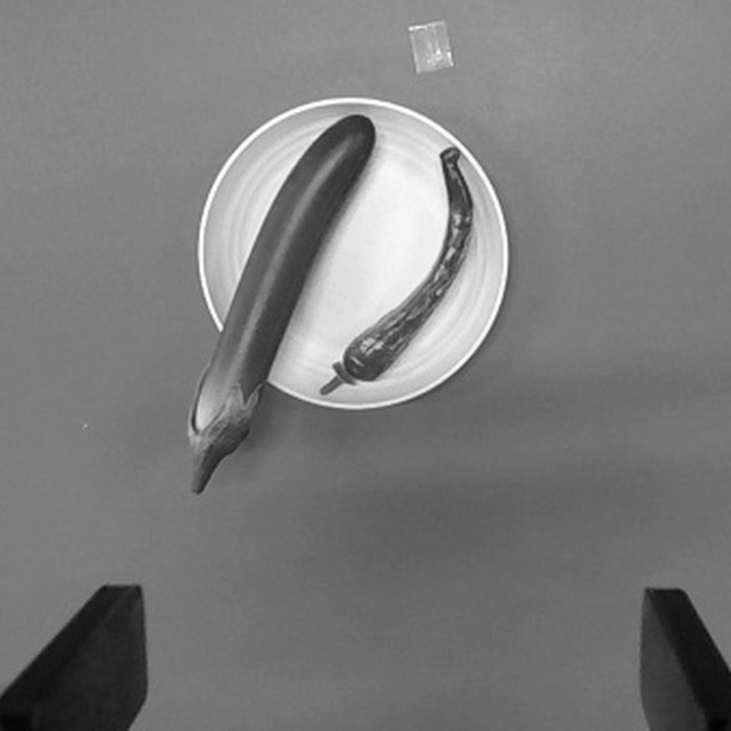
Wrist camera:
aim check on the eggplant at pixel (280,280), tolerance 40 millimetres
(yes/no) No
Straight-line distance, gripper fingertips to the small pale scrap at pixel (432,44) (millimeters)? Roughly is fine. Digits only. 438
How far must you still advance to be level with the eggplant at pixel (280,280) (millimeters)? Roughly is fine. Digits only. 354
